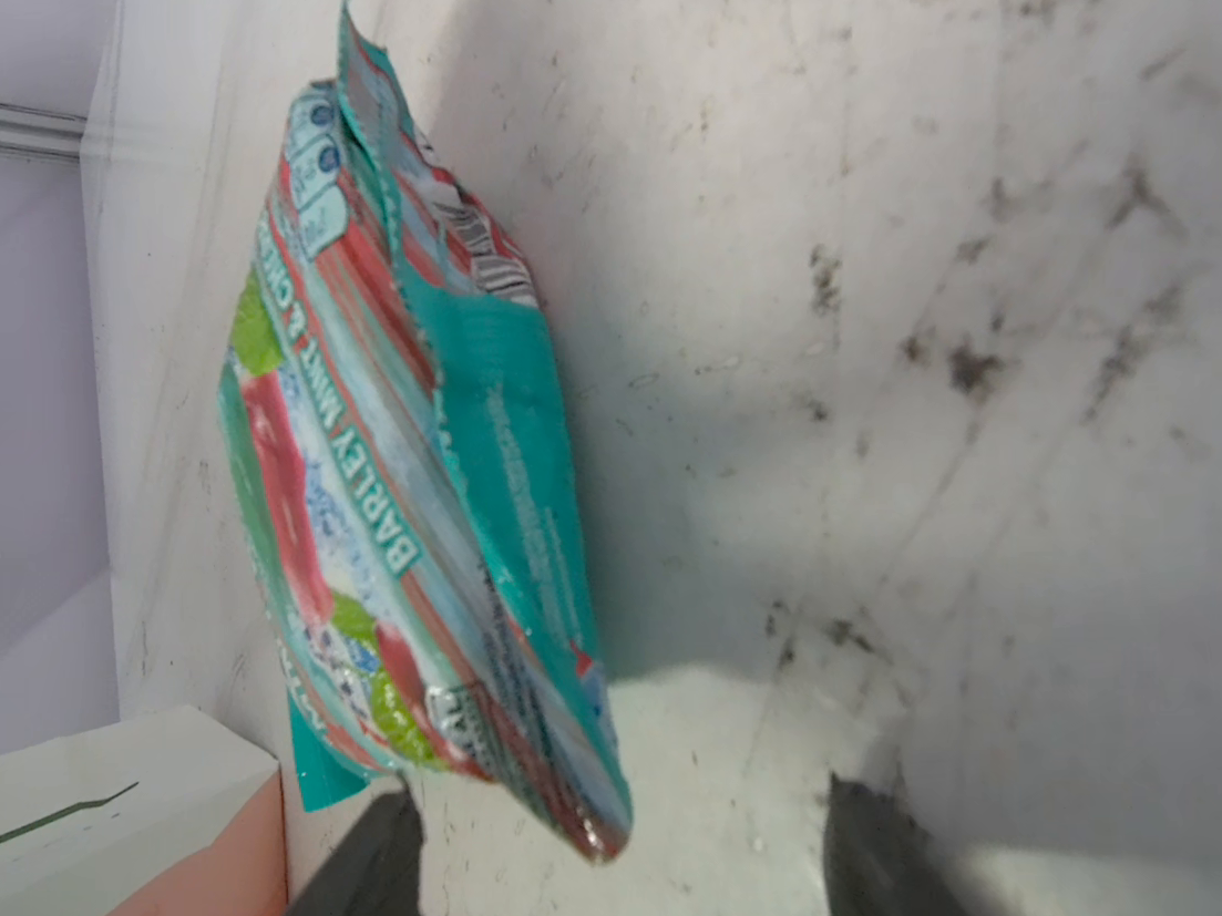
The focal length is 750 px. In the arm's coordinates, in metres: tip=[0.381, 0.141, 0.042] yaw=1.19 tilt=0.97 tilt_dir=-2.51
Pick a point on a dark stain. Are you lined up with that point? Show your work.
Dark stain: at (822, 257)
Going straight down, the gripper lands at: (608, 824)
Error right in the image ~ 0.015 m
Error up in the image ~ 0.067 m
Image right, in the arm's axes = (cos(yaw), sin(yaw)) = (cos(1.19), sin(1.19)) = (0.372, 0.928)
Image up, in the arm's axes = (-sin(yaw), cos(yaw)) = (-0.928, 0.372)
Move = error right * image right + error up * image up = 0.015 * (0.372, 0.928) + 0.067 * (-0.928, 0.372) = (-0.057, 0.039) m
Target = tip + move = (0.381, 0.141) + (-0.057, 0.039) = (0.324, 0.180) m
Distance to move = sqrt((-0.057)**2 + 0.039**2) = 0.069 m
Lined up (within 0.02 m)? 0.069 >= 0.02, so no
